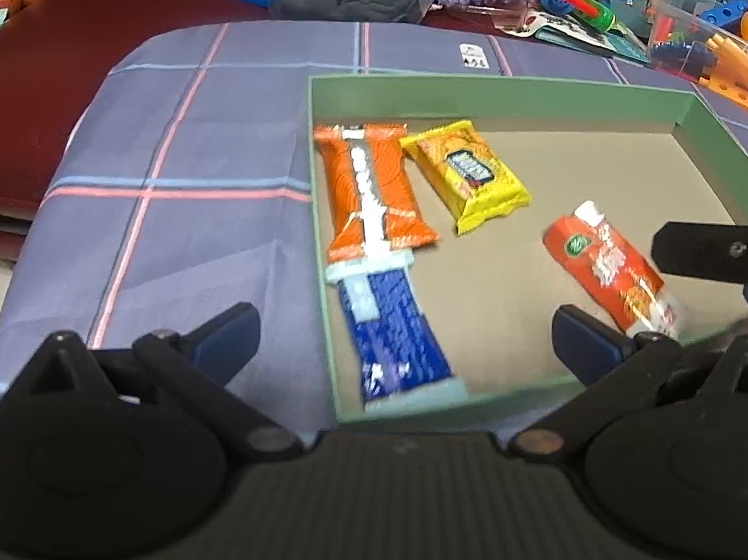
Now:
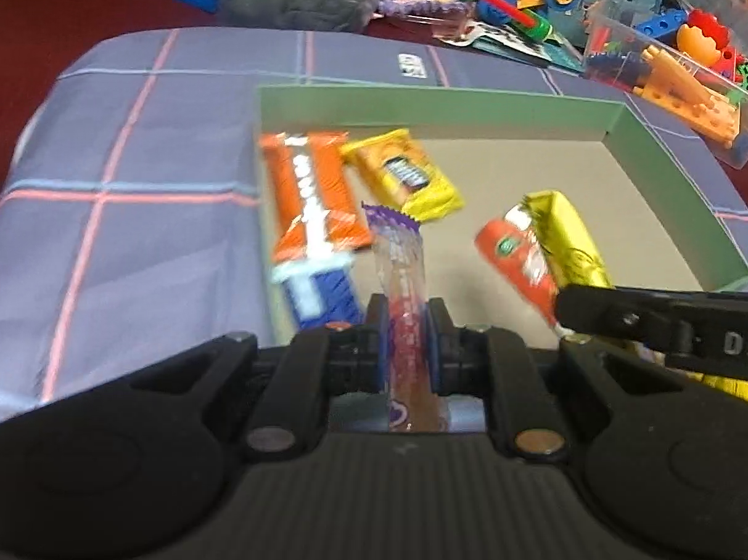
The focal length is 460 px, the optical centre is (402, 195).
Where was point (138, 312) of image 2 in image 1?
[182, 312]
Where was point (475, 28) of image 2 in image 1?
[536, 18]
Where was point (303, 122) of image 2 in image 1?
[359, 115]
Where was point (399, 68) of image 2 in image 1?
[461, 58]
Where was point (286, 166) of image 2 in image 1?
[342, 160]
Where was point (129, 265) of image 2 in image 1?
[174, 264]
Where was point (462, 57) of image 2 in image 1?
[525, 47]
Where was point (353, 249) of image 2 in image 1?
[413, 248]
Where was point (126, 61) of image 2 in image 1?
[175, 56]
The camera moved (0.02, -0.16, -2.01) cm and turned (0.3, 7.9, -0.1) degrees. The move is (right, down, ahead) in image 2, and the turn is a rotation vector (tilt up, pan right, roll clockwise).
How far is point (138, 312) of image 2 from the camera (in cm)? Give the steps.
In image 1: (182, 312)
Lens distortion: too large to triangulate
Estimated depth ≈ 24.0 cm
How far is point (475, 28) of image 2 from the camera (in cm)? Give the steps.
In image 1: (536, 18)
Lens distortion: too large to triangulate
Estimated depth ≈ 68.1 cm
